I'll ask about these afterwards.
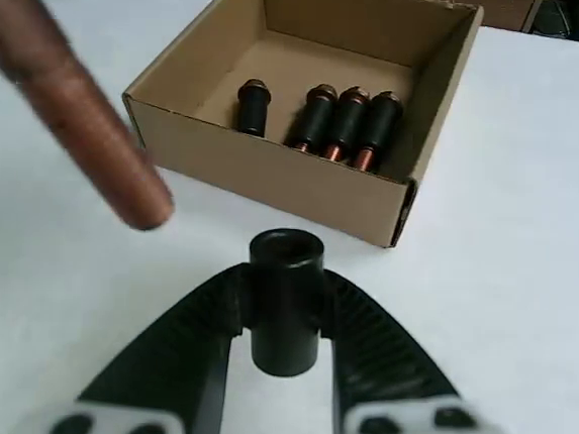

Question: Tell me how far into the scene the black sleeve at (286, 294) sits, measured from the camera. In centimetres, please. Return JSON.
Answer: {"estimate_cm": 12.6}

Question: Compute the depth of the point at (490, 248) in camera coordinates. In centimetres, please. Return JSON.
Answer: {"estimate_cm": 24.3}

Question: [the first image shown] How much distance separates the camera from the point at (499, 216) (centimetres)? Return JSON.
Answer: {"estimate_cm": 25.5}

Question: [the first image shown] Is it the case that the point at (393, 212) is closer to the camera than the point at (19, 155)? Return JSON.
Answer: {"estimate": true}

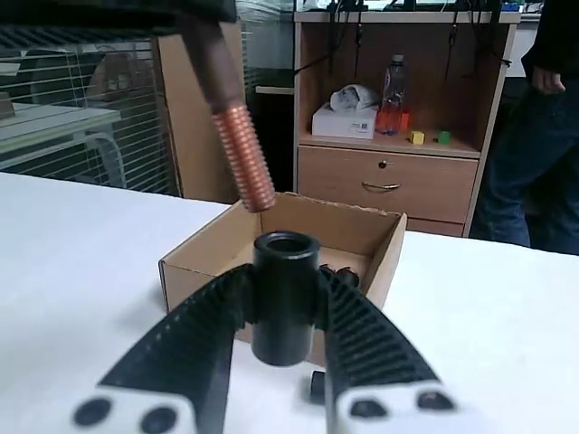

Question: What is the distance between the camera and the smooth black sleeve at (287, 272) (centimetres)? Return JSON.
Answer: {"estimate_cm": 12.2}

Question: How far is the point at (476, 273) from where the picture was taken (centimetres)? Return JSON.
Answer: {"estimate_cm": 41.6}

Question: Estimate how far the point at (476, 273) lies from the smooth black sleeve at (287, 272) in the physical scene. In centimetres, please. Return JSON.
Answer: {"estimate_cm": 35.0}

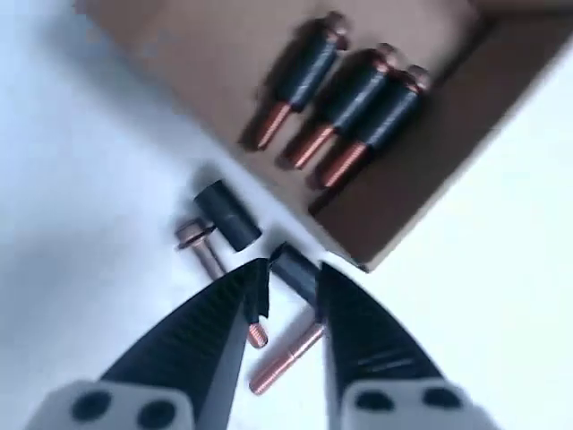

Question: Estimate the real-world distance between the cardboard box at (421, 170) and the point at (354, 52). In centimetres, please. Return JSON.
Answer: {"estimate_cm": 7.5}

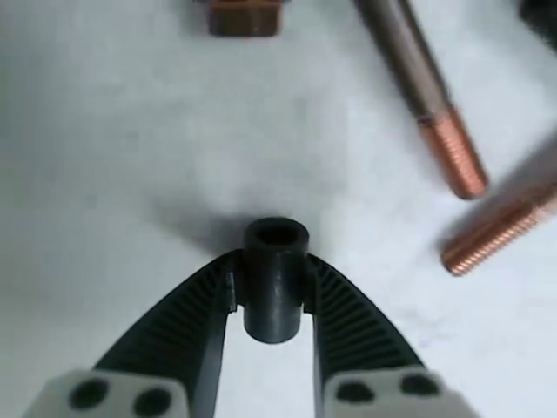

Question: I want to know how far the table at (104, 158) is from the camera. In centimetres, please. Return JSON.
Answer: {"estimate_cm": 12.0}

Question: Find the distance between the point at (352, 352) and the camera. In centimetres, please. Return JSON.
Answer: {"estimate_cm": 9.0}

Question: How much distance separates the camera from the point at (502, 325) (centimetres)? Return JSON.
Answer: {"estimate_cm": 14.7}

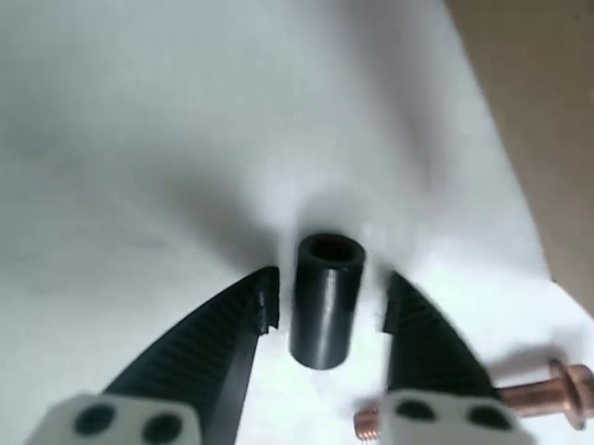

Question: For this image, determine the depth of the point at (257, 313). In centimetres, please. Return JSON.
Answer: {"estimate_cm": 12.1}

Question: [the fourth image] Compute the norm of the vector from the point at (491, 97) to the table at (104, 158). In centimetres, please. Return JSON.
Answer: {"estimate_cm": 11.1}

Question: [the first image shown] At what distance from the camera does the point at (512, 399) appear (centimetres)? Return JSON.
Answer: {"estimate_cm": 20.0}

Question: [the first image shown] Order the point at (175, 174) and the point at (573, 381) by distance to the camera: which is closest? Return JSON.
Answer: {"estimate": "point at (573, 381)"}

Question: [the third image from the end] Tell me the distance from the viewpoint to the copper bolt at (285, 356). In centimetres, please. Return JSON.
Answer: {"estimate_cm": 21.1}

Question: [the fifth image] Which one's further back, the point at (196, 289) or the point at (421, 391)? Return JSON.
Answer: {"estimate": "point at (196, 289)"}

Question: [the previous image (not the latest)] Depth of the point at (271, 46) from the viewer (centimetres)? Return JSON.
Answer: {"estimate_cm": 10.3}

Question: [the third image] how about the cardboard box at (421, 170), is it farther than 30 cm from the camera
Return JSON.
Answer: {"estimate": false}

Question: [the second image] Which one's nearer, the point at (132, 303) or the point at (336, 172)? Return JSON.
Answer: {"estimate": "point at (132, 303)"}

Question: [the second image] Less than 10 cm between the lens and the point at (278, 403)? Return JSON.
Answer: {"estimate": false}

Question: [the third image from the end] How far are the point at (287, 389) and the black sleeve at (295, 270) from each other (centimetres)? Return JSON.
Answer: {"estimate_cm": 7.1}

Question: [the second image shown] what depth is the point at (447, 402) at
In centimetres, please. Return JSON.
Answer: {"estimate_cm": 7.7}

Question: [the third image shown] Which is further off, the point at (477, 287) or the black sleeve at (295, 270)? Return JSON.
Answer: {"estimate": "point at (477, 287)"}

